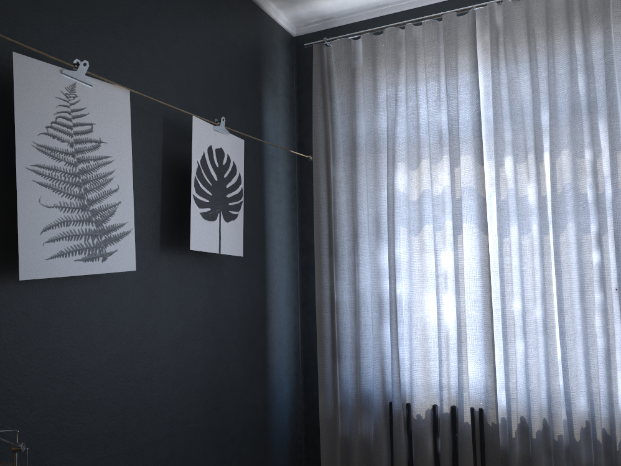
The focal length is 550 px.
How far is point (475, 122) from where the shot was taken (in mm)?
2807

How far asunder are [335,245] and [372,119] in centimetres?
73

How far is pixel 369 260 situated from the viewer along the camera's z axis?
3.02m

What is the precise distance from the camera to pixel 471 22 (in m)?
2.85

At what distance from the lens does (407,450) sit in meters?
2.86

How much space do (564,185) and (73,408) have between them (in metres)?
2.29

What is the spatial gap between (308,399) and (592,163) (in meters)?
2.00

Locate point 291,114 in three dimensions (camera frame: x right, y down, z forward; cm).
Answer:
(-12, -73, 342)

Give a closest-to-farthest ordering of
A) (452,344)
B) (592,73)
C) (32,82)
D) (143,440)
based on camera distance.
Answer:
(32,82) < (143,440) < (592,73) < (452,344)

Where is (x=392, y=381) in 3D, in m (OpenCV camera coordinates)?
(0.43, 0.78, 2.89)

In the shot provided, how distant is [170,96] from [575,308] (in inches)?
81.2

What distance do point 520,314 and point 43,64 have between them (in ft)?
7.40

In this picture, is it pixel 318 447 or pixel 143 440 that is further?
pixel 318 447

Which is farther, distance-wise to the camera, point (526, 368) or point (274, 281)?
point (274, 281)

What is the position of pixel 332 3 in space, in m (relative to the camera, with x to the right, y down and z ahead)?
(0.13, -1.33, 3.22)

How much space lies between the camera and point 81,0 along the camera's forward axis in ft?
6.46

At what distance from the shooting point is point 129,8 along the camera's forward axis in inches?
86.0

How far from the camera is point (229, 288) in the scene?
2685 millimetres

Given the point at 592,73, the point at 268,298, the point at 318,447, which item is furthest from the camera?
the point at 318,447

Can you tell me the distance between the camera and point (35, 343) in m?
1.71

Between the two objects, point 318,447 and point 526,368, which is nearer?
point 526,368

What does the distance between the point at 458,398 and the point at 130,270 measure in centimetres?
172

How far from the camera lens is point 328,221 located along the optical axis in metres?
3.12
